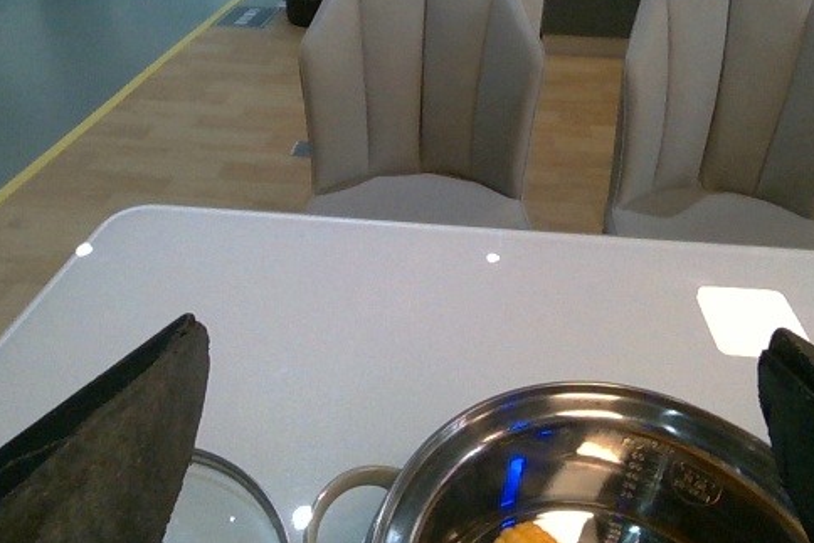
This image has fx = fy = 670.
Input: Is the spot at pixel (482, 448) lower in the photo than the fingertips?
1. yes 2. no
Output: 1
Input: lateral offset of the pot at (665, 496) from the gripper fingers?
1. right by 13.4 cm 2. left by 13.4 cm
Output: 1
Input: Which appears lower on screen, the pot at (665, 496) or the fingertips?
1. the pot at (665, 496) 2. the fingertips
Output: 1
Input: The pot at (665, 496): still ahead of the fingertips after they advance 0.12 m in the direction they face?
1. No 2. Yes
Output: 2
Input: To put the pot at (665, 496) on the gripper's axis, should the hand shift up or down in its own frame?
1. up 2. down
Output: 2
